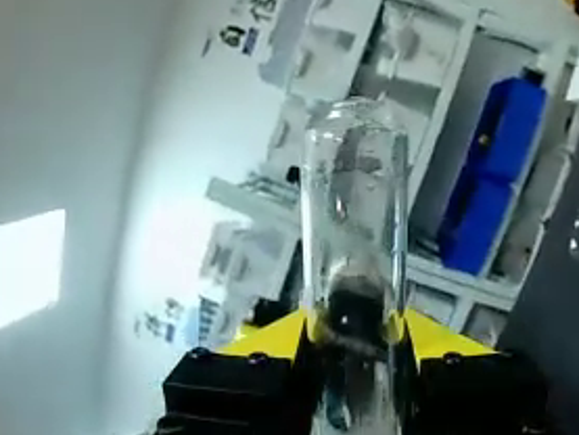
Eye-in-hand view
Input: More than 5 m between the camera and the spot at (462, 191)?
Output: no
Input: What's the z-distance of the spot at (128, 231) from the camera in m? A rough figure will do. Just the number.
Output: 2.9
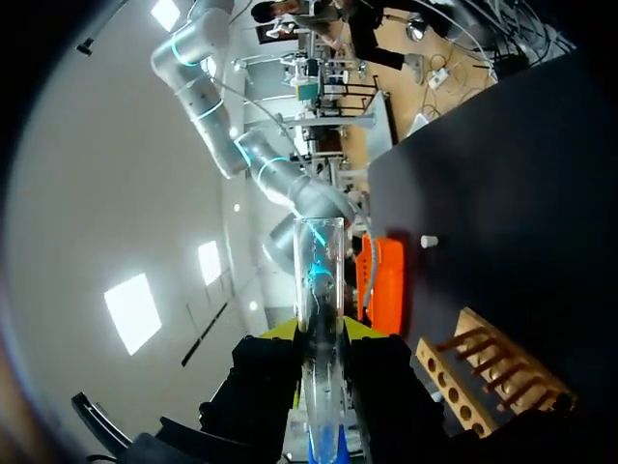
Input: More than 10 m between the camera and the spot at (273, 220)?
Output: no
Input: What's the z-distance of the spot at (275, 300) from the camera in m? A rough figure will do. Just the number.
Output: 5.6
